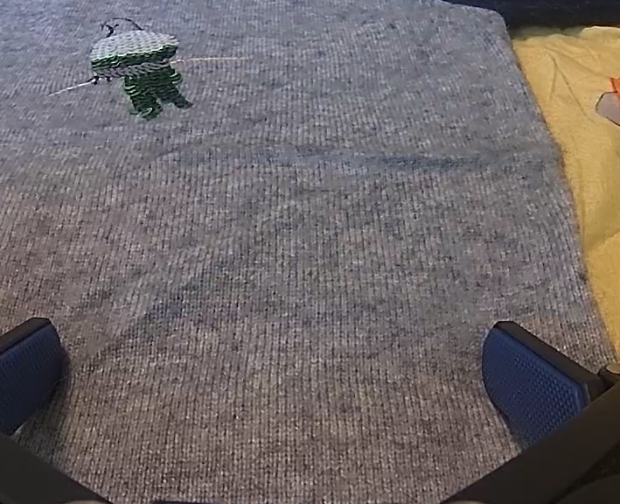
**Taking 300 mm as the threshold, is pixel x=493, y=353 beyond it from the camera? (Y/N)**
N

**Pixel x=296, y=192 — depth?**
190 mm from the camera.

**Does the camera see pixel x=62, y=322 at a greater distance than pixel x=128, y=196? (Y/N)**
N

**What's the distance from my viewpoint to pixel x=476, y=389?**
The depth is 146 mm.

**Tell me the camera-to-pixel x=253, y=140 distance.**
Approximately 206 mm.

